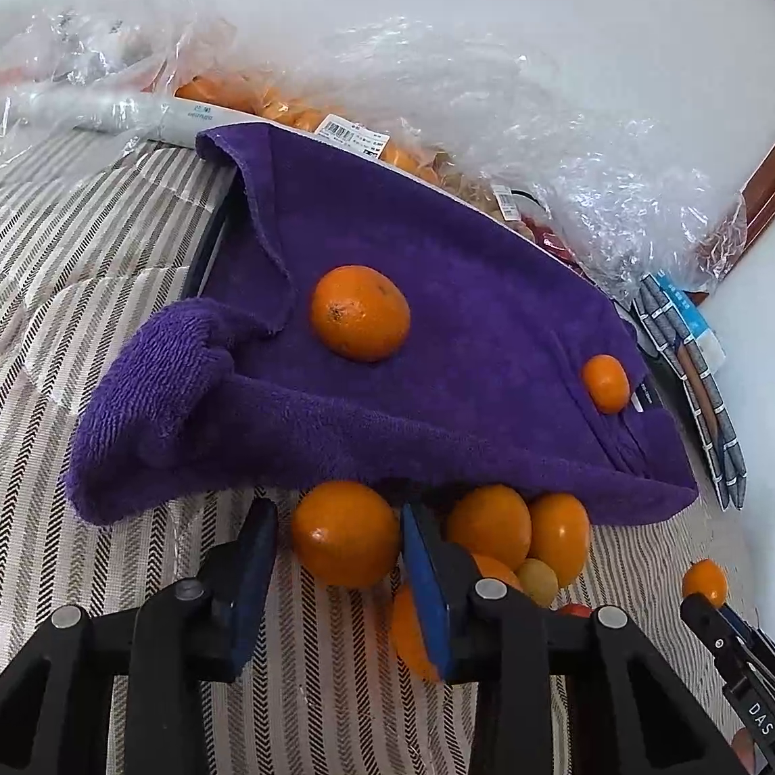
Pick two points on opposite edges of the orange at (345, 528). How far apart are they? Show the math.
Real span ≈ 3.1 cm
Endpoints: (345, 481), (345, 588)
Apparent span = 588 - 481 = 107 px
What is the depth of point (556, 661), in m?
0.06
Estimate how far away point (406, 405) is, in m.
0.17
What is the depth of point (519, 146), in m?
0.33
